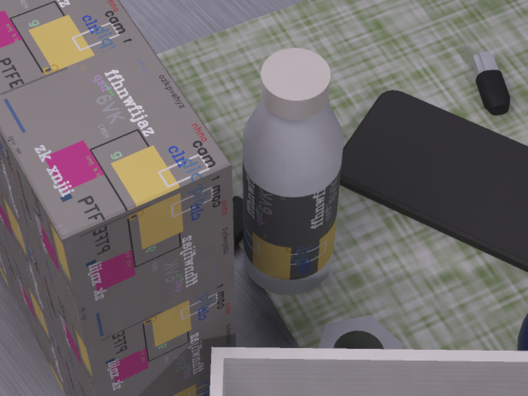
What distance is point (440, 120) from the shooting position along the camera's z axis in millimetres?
700

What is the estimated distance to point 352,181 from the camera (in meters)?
0.68

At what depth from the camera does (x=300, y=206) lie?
1.900 ft

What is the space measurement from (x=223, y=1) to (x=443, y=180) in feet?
0.61

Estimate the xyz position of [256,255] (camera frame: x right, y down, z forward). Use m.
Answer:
(-0.003, 0.029, 0.624)

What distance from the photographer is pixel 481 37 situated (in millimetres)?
748

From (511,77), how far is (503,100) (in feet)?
0.10

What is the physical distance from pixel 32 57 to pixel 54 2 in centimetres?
2.8

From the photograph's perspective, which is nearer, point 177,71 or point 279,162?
point 279,162

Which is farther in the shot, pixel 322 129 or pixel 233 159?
pixel 233 159

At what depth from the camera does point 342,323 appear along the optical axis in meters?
0.61

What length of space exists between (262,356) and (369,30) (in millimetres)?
316

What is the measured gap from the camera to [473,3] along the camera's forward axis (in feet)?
2.51

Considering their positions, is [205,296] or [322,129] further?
[322,129]

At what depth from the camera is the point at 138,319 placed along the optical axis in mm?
464

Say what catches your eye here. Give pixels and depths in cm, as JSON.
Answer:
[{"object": "plug", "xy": [491, 84], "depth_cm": 70.9}]

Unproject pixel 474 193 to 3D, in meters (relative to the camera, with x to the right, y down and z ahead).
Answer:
(0.113, -0.002, 0.671)

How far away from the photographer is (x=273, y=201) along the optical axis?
57.8 centimetres
